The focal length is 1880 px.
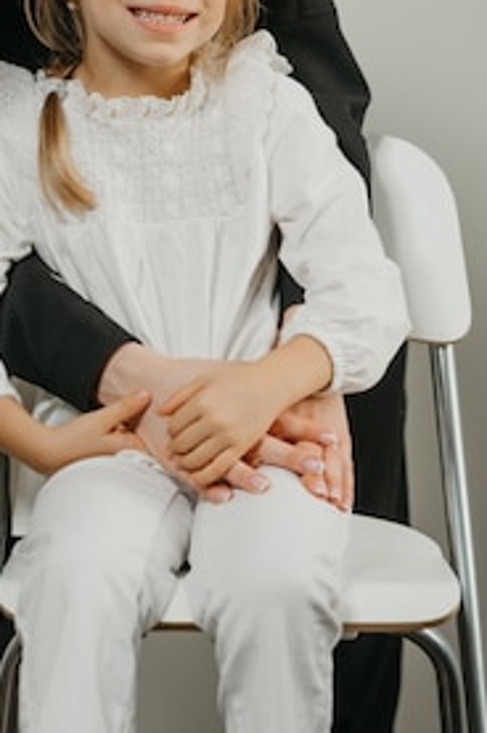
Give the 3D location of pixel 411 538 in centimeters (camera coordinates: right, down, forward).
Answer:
(13, 13, 146)

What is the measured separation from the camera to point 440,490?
6.83 ft

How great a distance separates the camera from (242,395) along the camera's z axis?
131 cm

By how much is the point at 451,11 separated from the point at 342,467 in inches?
31.4

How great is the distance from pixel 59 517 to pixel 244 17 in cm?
47

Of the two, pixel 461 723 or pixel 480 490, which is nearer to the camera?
pixel 461 723

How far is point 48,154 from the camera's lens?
147 cm

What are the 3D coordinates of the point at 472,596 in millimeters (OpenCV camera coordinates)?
(177, 178, 1481)

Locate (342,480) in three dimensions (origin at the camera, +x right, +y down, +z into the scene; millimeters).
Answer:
(70, 81, 1347)

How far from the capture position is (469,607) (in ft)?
4.84

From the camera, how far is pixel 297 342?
137 centimetres

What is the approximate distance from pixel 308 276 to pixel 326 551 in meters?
0.26

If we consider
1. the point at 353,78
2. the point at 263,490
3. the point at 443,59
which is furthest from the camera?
the point at 443,59

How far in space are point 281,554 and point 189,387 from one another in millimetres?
155

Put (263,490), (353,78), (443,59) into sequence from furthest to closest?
(443,59) > (353,78) > (263,490)

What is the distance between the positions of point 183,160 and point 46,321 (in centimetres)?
18

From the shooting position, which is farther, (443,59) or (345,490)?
(443,59)

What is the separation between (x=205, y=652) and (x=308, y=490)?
83 cm

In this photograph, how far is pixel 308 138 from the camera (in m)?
1.46

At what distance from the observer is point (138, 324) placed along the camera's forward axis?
4.74ft

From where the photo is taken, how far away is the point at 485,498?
2076 millimetres

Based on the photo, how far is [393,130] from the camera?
202 cm

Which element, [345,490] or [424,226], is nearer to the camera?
[345,490]
